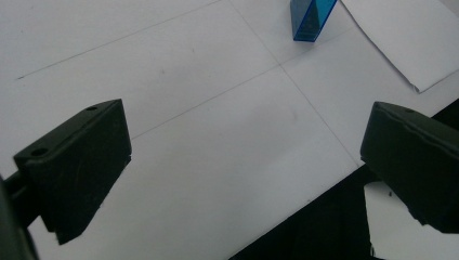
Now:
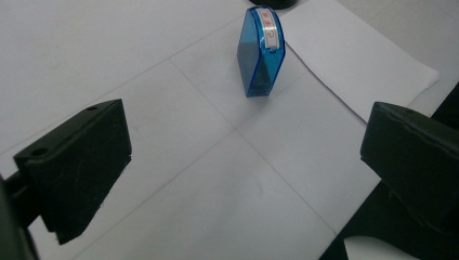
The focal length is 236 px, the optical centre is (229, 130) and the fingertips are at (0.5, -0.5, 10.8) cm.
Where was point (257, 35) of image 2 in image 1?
out of view
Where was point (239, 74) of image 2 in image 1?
[290, 20]
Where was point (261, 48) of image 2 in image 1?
out of view
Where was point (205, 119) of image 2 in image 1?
[253, 52]
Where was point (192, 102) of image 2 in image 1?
[243, 37]
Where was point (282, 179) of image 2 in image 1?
[315, 112]
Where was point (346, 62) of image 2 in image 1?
[397, 24]
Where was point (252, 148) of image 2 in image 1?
[293, 83]
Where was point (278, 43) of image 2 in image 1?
out of view
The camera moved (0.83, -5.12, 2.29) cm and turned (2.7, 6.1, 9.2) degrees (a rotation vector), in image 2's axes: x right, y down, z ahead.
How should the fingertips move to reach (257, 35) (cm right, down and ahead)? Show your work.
In image 1: out of view, so can't triangulate
Depth ≈ 16.3 cm
Right of the camera = (x - centre x) · depth / focal length = (257 - 229) · 16.3 / 236 = 1.9 cm
Down from the camera = (y - centre y) · depth / focal length = (35 - 130) · 16.3 / 236 = -6.6 cm
Offset = (right, down, depth) - fingertips = (1.9, -6.6, 16.3) - (0.5, -0.5, 10.8) = (1.4, -6.1, 5.5) cm
If I closed now, would that point be between the fingertips? no
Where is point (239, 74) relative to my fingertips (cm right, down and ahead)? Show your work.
In image 1: (290, 20)
Lens distortion: small
Corrected for the turn = (290, 20) rotated by (-2.7, -6.1, -9.2) degrees = (246, 29)
Shift in y = 29 - 74 = -45 px
Pixels from centre = 29 - 130 = -101 px
Depth = (focal length · move down - pixels from centre · move ahead) / shift = (236 · (-5.12) - (-101) · 2.29) / (-45) = (-1208.32 - (-231.29)) / (-45) = -977.03 / (-45) = 21.7 cm
Right of the camera = (x - centre x) · depth / focal length = (239 - 229) · 21.7 / 236 = 0.9 cm
Down from the camera = (y - centre y) · depth / focal length = (74 - 130) · 21.7 / 236 = -5.1 cm
Offset = (right, down, depth) - fingertips = (0.9, -5.1, 21.7) - (0.5, -0.5, 10.8) = (0.4, -4.6, 10.9) cm
If I closed now, would that point be between the fingertips? no
